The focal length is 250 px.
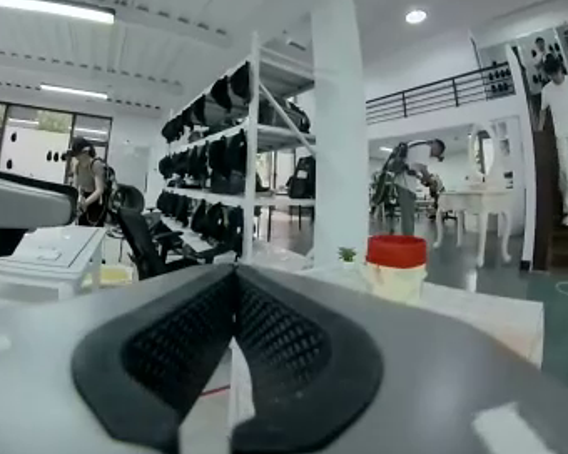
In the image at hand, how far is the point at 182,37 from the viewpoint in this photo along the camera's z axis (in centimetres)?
201.7

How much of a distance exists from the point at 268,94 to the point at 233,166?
0.460 meters

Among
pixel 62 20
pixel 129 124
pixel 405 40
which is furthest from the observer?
pixel 405 40

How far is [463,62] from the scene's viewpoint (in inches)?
199.25

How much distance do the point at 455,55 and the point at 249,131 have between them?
713.4cm

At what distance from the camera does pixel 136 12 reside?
161.6 centimetres

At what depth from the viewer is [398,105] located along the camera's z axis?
6458mm

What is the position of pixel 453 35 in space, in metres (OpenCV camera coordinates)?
(4.770, -4.497, 4.885)

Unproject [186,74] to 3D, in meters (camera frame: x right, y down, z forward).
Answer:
(-1.566, -2.424, 3.350)

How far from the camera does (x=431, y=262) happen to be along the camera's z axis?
2.945 metres

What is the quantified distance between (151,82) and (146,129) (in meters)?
1.535

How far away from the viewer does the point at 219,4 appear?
5.708 ft

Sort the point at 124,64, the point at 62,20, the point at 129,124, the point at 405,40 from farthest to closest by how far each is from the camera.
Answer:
the point at 405,40, the point at 129,124, the point at 124,64, the point at 62,20

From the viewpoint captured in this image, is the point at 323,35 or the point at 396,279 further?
the point at 323,35

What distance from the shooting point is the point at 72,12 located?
43.30 inches

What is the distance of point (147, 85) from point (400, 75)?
21.824 ft

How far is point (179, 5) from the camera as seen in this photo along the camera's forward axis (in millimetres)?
1687

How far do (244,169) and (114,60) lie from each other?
336.3 cm

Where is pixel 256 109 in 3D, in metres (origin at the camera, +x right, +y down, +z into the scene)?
(-0.136, -0.622, 1.241)

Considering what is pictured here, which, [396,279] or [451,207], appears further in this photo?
[451,207]

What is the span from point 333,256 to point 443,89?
21.964 feet

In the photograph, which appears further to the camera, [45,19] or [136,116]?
[136,116]

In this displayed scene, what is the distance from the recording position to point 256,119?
1253 mm
